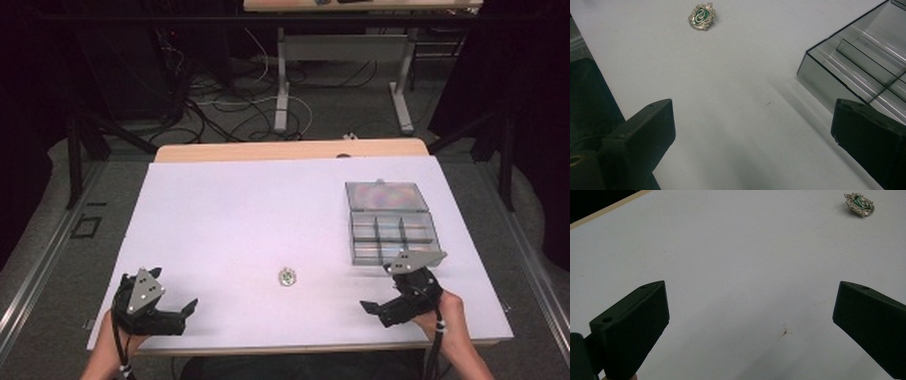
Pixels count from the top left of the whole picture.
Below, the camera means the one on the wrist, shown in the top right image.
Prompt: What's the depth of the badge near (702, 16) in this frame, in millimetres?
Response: 220 millimetres

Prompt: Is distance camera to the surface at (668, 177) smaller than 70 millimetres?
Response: no

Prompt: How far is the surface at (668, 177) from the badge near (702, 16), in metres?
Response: 0.187 metres

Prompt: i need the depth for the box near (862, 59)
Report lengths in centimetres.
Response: 19.5 centimetres

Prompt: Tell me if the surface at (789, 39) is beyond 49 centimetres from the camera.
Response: no

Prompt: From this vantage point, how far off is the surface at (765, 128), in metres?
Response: 0.162 metres

